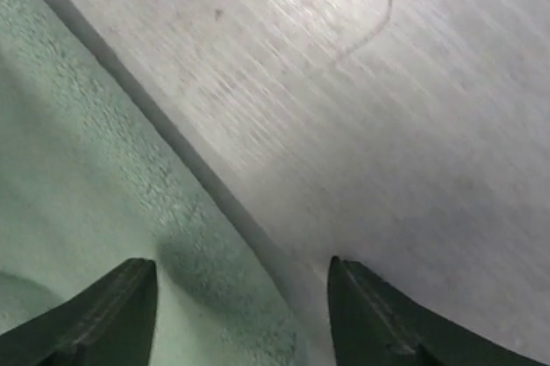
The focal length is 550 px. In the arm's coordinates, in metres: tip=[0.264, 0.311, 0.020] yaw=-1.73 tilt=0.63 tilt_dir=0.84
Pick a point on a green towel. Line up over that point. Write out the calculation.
Green towel: at (37, 179)
Where the gripper would land: (262, 232)
Gap right in the image: about -0.088 m
Gap up in the image: about -0.006 m, ignoring height (the point only appears above the landing spot because of the viewpoint)
Image right, in the arm's axes = (cos(yaw), sin(yaw)) = (cos(-1.73), sin(-1.73)) = (-0.159, -0.987)
Image up, in the arm's axes = (-sin(yaw), cos(yaw)) = (0.987, -0.159)
Move = gap right * image right + gap up * image up = -0.088 * (-0.159, -0.987) + (-0.006) * (0.987, -0.159) = (0.008, 0.088) m
Target = tip + move = (0.264, 0.311) + (0.008, 0.088) = (0.272, 0.399) m
Distance to move = sqrt(0.008^2 + 0.088^2) = 0.088 m
Already lined up (within 0.02 m)? 0.088 >= 0.02, so no
